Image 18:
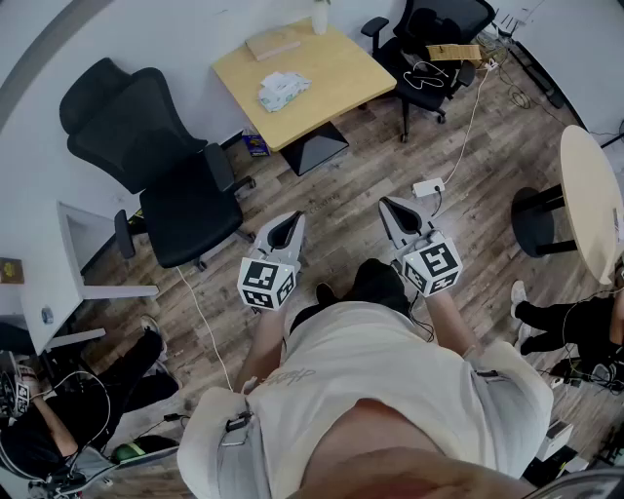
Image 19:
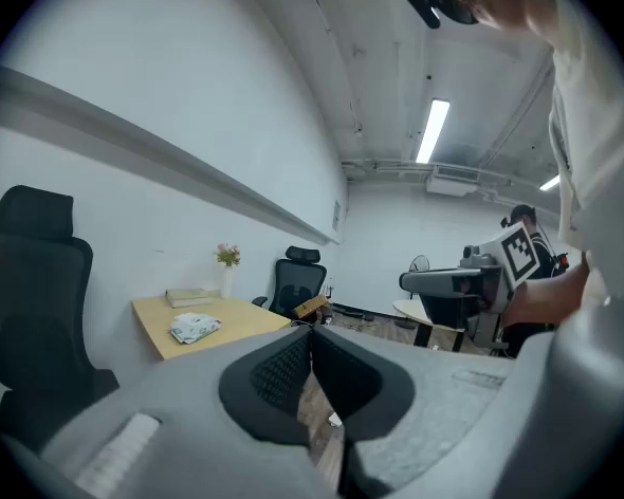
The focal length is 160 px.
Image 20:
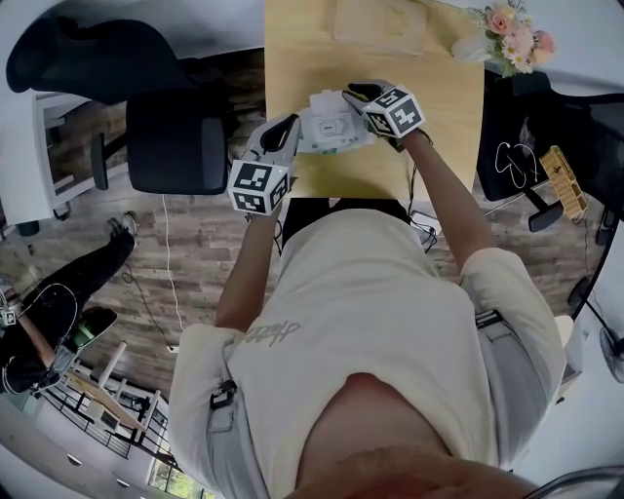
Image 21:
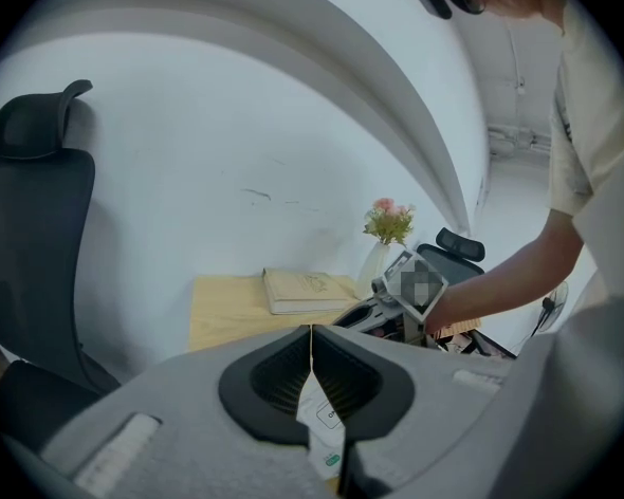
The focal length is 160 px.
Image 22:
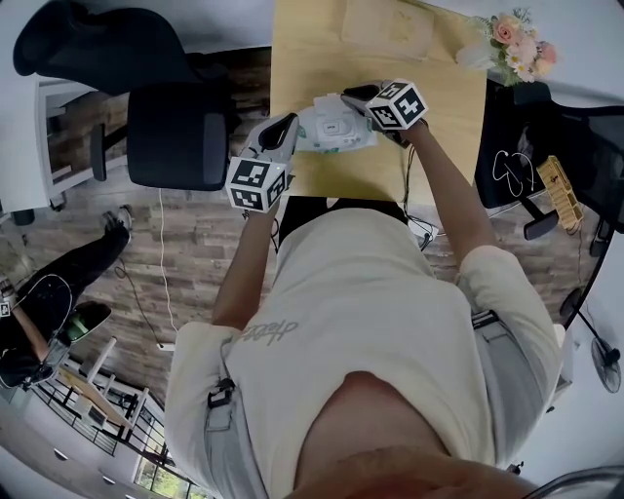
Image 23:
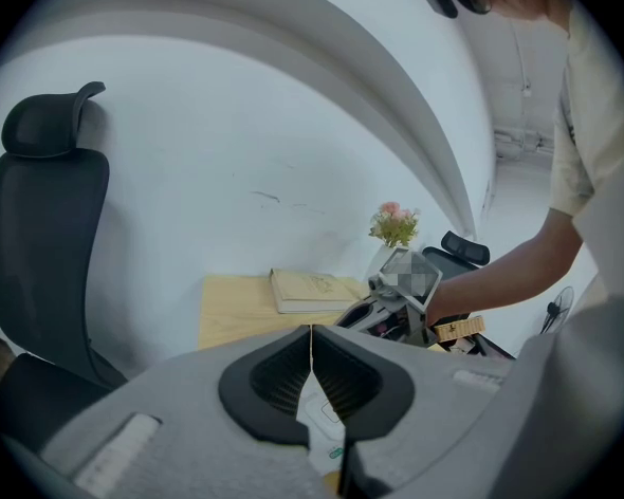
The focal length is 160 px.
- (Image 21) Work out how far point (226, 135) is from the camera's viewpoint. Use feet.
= 1.0
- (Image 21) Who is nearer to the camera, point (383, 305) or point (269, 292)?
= point (383, 305)
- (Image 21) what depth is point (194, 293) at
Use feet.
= 1.1
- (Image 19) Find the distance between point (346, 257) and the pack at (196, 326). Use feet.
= 12.7
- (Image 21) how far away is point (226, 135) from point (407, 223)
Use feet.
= 1.8
